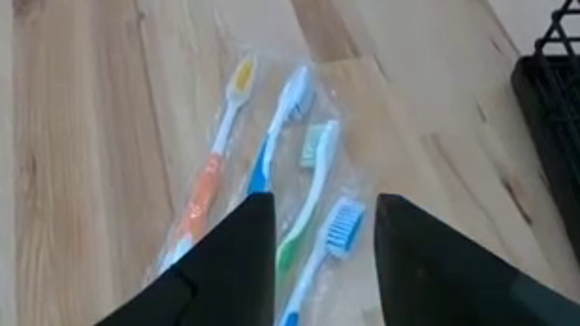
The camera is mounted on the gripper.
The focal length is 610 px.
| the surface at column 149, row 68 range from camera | 35 cm |
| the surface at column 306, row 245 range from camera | 30 cm |
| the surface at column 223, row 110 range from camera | 34 cm |
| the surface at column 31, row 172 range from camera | 31 cm |
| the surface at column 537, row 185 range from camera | 34 cm |
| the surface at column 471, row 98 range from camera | 36 cm |
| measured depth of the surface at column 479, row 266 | 8 cm |
